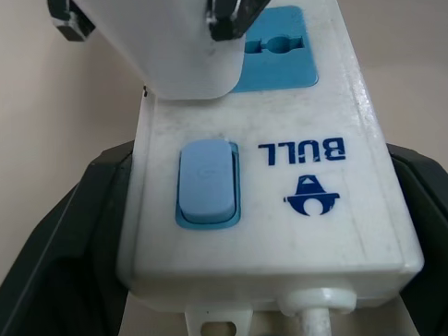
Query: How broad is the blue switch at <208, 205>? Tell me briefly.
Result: Around 0.5 inches across.
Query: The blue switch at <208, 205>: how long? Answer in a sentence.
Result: It's about 0.8 inches long.
